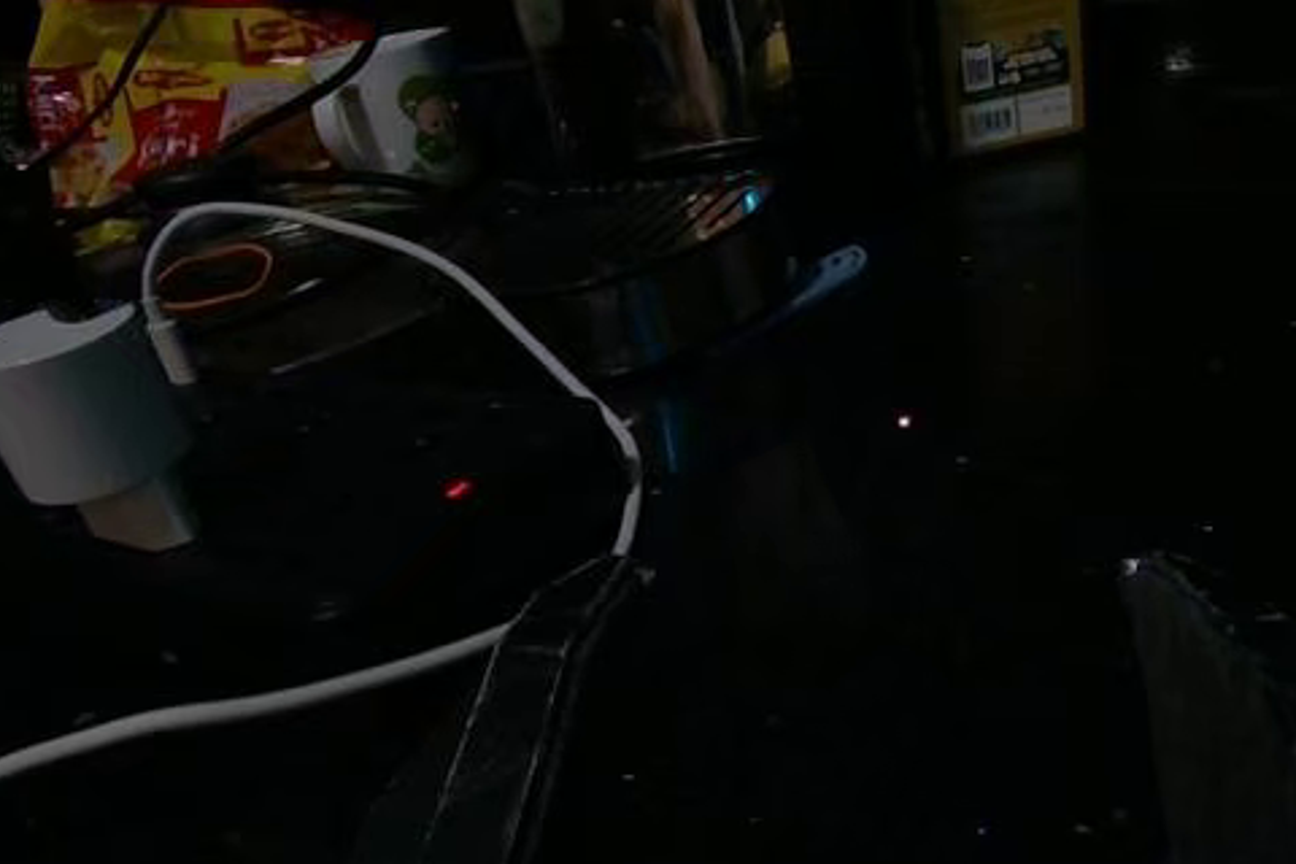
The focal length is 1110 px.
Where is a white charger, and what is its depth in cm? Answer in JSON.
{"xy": [68, 422], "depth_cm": 22.9}
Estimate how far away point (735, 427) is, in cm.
31.6
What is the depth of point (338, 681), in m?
0.208
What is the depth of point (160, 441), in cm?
24.3
